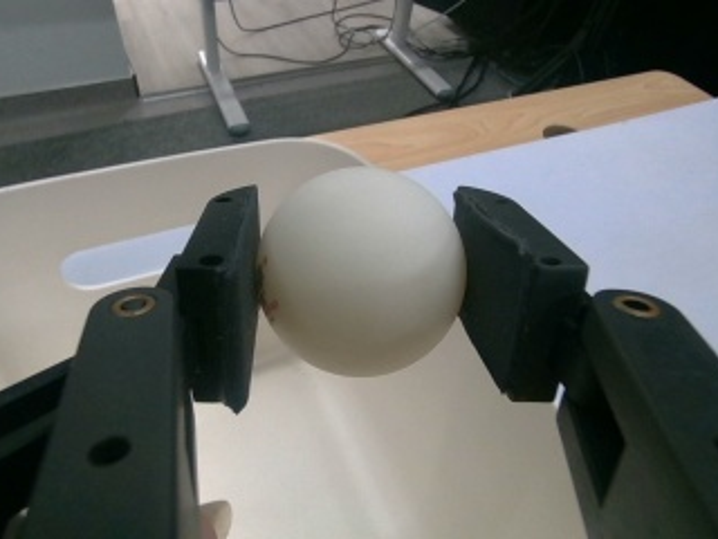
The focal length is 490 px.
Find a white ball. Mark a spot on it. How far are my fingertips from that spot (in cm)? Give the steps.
Where the fingertips would meet: at (346, 248), depth ≈ 10.8 cm
White ball: at (360, 245), depth ≈ 10.0 cm
Forward = object depth - fingertip depth = 10.0 - 10.8 = -0.8 cm
Right of the fingertips ≈ 0.3 cm
Down from the fingertips ≈ 0.0 cm
Distance = √(forward² + right² + down²) = √((-0.8)² + 0.3² + 0.0²) = 0.9 cm
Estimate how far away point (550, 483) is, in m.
0.144
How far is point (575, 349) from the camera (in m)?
0.080
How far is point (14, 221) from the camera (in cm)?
18.8
